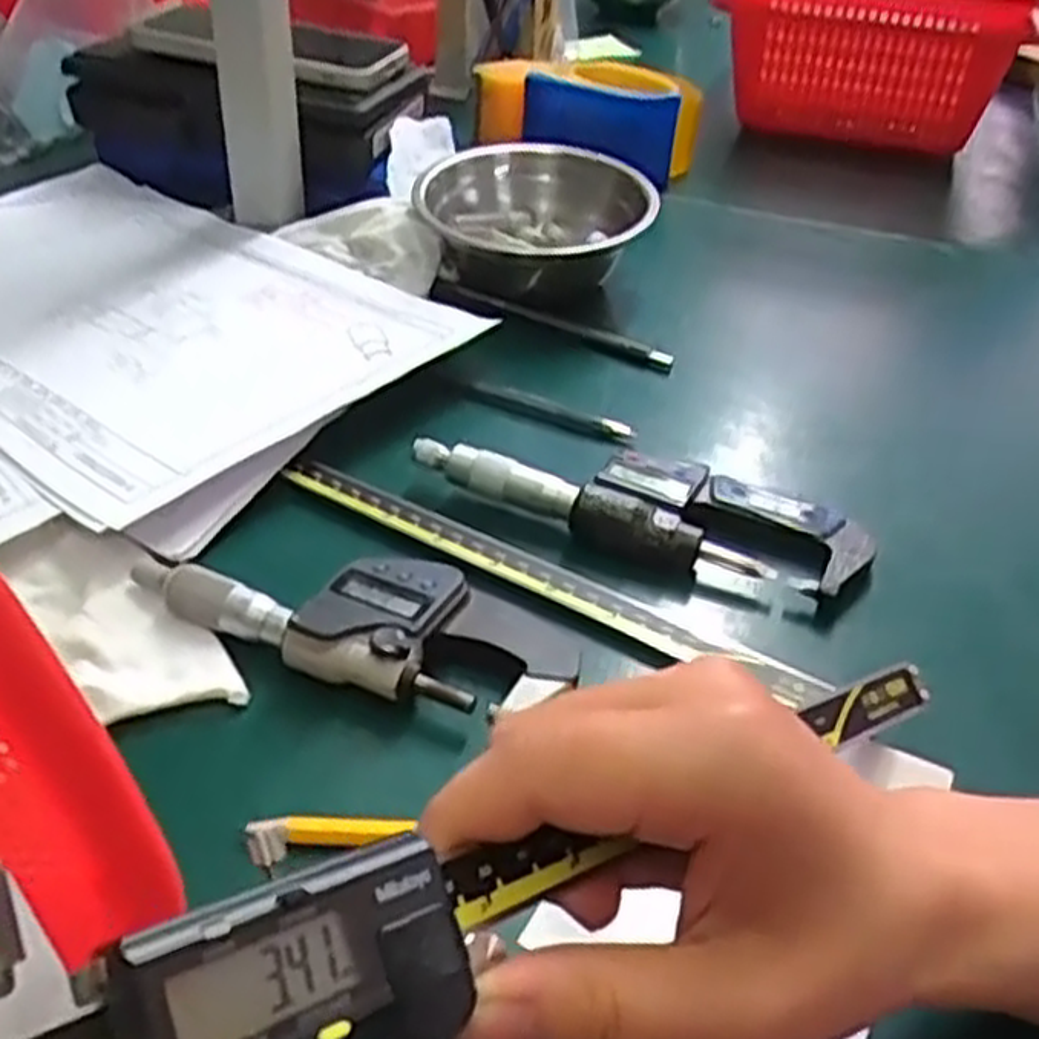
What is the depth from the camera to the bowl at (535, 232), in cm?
59.0
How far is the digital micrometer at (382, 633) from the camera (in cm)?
37.0
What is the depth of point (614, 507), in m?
0.429
